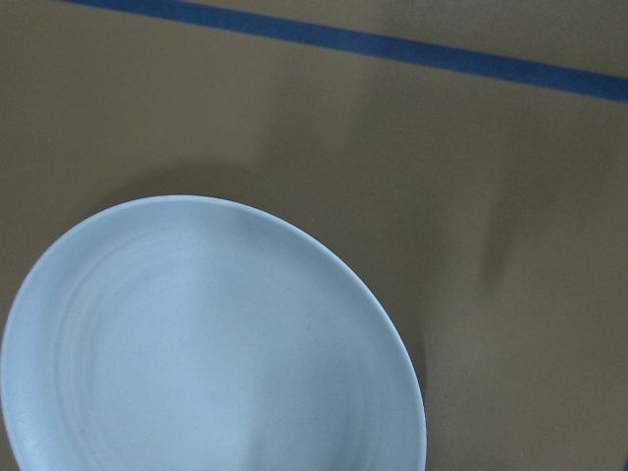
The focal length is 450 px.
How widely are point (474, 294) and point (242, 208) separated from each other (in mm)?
119

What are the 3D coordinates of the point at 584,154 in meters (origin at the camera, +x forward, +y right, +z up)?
(0.203, 0.121, 0.036)

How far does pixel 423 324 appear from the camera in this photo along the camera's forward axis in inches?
9.01

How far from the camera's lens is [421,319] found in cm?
22.9

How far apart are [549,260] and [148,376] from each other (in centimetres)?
21.9

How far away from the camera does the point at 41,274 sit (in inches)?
9.28

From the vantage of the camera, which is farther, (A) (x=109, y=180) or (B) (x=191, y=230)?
(A) (x=109, y=180)

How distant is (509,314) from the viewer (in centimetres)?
22.0

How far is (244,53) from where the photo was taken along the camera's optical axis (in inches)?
8.84

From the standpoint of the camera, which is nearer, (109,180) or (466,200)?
(466,200)

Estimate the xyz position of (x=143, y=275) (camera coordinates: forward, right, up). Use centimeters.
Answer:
(24.5, -9.3, -2.2)

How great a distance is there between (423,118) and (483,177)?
0.129 ft

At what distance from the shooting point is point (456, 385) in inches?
9.07

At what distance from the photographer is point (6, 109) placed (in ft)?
0.83

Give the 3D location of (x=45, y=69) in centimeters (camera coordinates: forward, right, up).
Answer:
(24.6, -14.7, 9.0)

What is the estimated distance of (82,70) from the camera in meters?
0.24

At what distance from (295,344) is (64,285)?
0.421 feet

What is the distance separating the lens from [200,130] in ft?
0.77

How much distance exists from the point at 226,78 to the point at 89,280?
130 mm

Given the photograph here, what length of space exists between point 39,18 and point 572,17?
26.4cm

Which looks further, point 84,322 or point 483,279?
point 84,322
